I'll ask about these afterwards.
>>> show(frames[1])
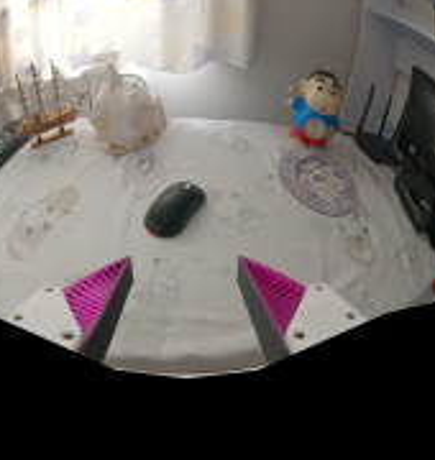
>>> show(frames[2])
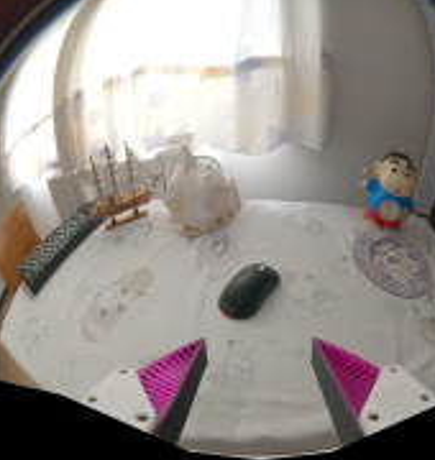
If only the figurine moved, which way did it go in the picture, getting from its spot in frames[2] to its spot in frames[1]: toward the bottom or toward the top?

toward the top

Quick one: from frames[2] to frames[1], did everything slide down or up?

up

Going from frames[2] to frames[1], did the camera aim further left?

no

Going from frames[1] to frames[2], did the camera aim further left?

yes

